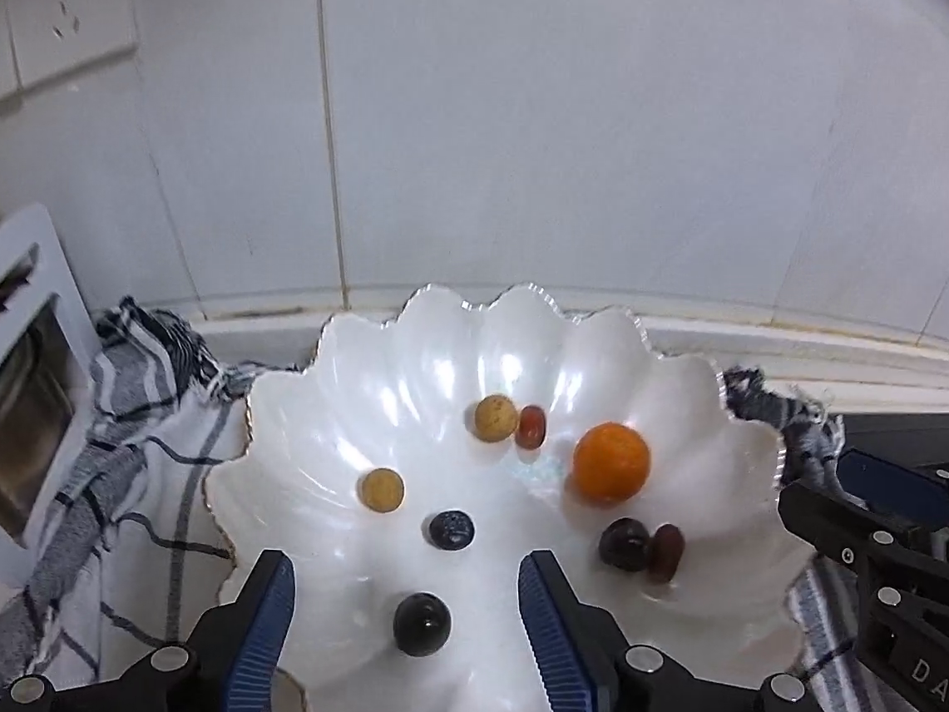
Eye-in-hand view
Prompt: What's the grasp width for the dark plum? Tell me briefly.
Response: The breadth of the dark plum is about 2.6 centimetres.

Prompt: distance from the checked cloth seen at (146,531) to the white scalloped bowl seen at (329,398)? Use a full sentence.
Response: The 3D distance between the checked cloth and the white scalloped bowl comes to 13.1 centimetres.

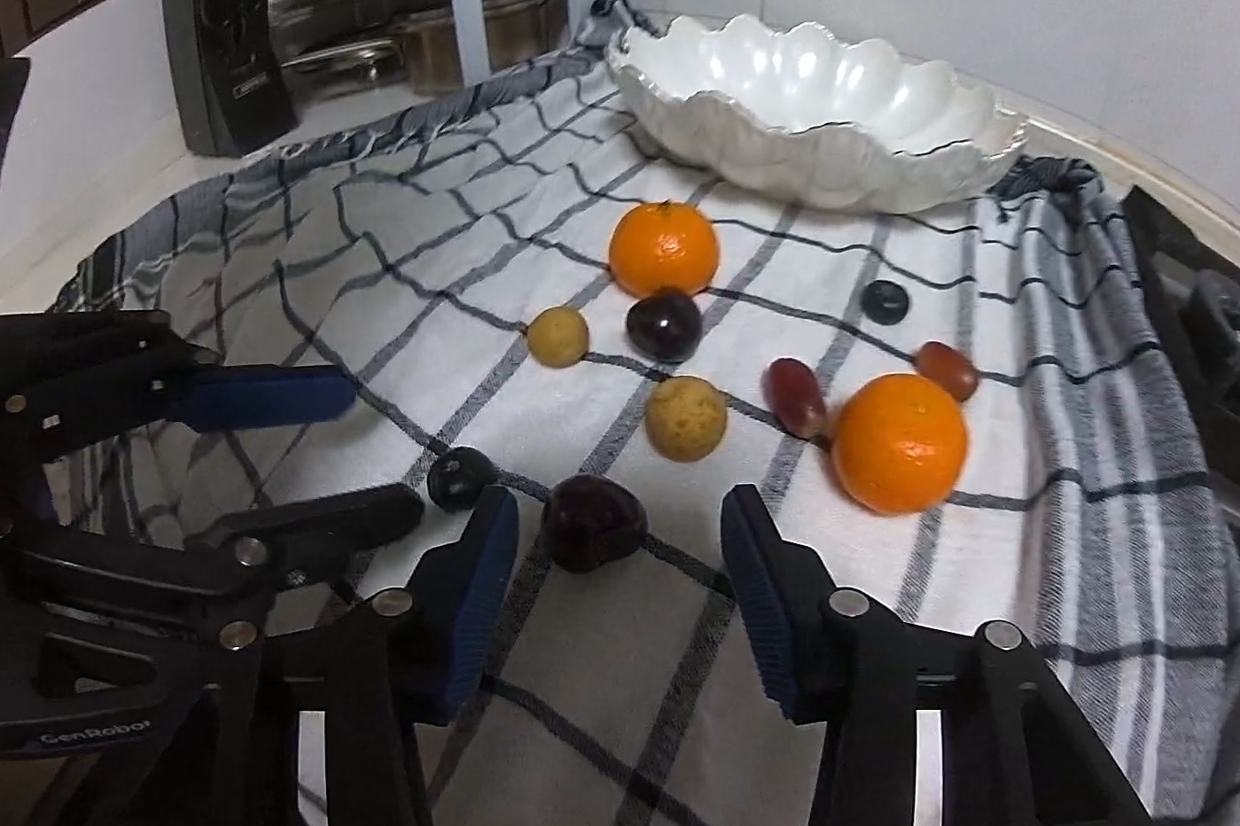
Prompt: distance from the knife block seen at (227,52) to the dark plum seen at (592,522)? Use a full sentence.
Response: The 3D distance between the knife block and the dark plum comes to 56.8 centimetres.

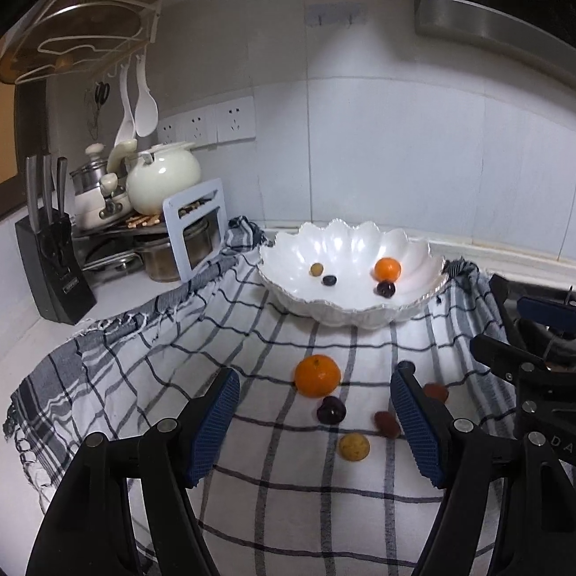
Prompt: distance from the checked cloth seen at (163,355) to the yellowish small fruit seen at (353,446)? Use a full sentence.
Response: The 3D distance between the checked cloth and the yellowish small fruit comes to 27.0 centimetres.

